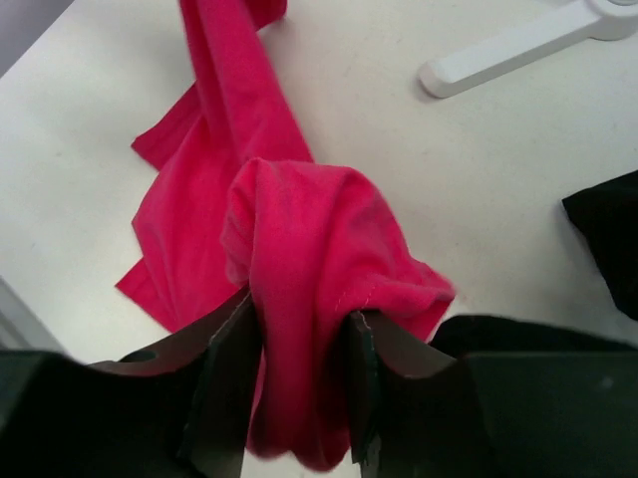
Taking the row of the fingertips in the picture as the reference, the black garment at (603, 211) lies above it.
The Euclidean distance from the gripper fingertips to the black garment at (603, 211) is 24 cm.
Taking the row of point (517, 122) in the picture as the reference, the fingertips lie below it.
